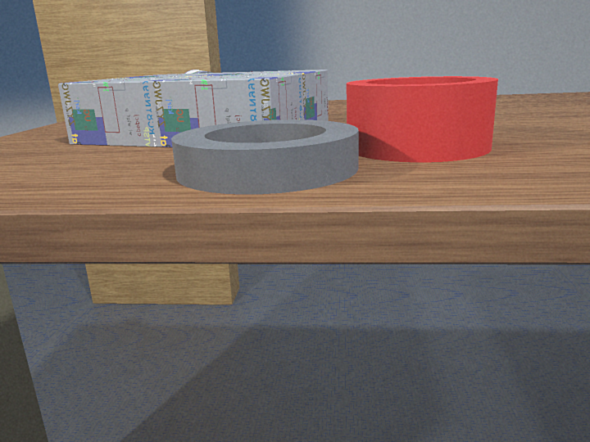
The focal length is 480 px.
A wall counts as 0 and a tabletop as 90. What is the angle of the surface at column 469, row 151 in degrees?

roughly 0 degrees

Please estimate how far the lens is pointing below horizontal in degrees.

roughly 19 degrees

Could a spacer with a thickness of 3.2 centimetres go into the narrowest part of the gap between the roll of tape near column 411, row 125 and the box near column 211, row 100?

yes

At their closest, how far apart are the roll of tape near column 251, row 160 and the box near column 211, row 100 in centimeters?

roughly 0.5 centimetres

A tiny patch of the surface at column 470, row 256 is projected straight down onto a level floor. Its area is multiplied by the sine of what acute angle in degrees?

roughly 0 degrees

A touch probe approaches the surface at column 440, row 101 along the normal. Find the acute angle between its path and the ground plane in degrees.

roughly 0 degrees

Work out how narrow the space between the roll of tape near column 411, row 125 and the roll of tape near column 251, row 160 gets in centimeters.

roughly 1.2 centimetres

